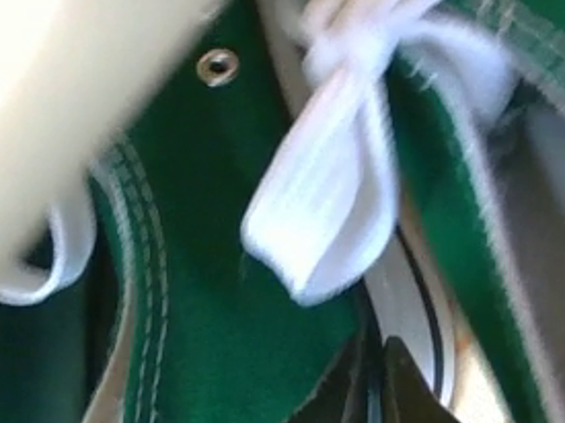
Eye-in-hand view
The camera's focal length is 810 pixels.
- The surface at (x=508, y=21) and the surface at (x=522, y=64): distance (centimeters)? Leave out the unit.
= 0.6
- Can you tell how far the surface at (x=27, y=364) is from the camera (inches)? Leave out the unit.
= 7.7
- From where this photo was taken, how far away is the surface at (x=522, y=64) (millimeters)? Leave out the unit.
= 104
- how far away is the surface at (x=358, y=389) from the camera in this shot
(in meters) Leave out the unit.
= 0.116
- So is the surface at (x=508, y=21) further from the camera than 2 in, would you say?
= Yes
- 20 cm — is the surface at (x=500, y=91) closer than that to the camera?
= Yes
